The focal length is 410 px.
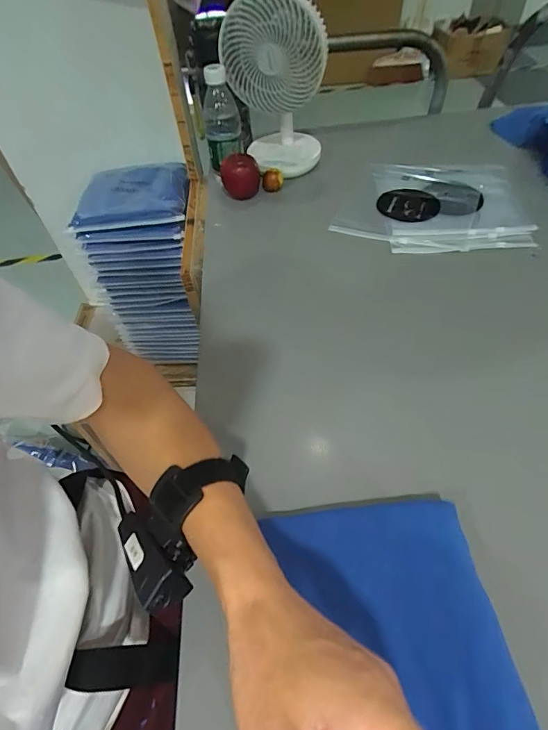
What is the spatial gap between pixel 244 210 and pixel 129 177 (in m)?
0.22

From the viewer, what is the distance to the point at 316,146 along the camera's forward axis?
2.304 ft

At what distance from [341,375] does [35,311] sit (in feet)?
1.22

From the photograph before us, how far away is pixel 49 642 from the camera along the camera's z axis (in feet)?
1.00

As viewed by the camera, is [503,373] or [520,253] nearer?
[503,373]

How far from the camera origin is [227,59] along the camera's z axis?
0.59 m

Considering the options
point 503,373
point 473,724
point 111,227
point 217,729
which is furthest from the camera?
point 111,227

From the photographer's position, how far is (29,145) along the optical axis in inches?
28.37

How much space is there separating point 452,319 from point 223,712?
0.48 metres

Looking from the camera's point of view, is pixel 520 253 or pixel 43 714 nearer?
pixel 43 714

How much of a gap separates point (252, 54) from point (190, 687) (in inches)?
28.32

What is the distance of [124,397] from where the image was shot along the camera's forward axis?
316 mm

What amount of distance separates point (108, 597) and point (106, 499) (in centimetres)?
11.7

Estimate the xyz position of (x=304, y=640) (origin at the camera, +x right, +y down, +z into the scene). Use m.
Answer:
(0.016, 0.140, 0.209)

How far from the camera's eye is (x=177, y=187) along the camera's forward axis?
69.3 centimetres

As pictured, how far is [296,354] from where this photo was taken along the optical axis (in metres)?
0.57

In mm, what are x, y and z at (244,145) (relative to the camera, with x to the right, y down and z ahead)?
(-54, -395, 721)

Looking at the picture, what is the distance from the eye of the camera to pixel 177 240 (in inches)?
25.82

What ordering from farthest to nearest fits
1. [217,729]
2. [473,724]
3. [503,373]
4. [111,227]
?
[111,227] > [503,373] > [217,729] > [473,724]

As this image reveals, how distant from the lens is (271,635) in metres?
0.21

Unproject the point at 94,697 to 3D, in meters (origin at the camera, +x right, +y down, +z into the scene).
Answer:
(-0.157, 0.291, 0.362)

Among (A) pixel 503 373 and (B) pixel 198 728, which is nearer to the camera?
(B) pixel 198 728

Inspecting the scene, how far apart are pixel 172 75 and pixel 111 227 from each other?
0.799ft
